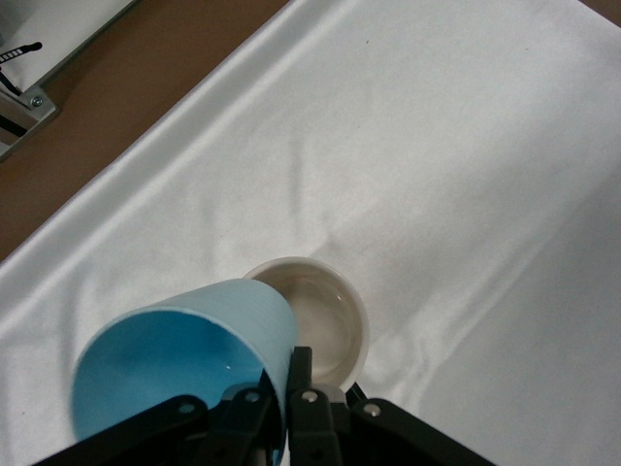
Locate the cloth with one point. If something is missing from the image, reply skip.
(437, 146)
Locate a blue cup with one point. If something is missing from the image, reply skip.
(184, 364)
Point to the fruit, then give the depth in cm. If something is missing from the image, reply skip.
skip
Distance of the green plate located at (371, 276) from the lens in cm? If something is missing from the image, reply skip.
skip
